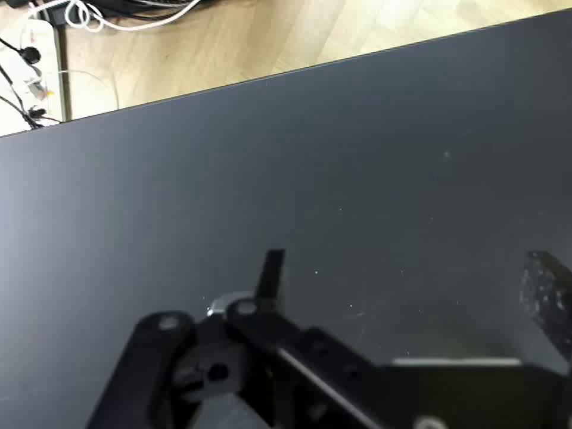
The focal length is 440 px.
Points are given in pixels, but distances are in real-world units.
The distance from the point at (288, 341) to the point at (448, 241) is 442 millimeters.
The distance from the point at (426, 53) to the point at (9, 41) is 1024 millimeters.
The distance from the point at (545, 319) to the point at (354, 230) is 338 millimeters.
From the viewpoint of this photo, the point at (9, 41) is 1069 millimeters away.
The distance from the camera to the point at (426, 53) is 439 millimeters.
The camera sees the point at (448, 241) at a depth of 494 millimeters.
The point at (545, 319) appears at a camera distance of 137 millimeters.
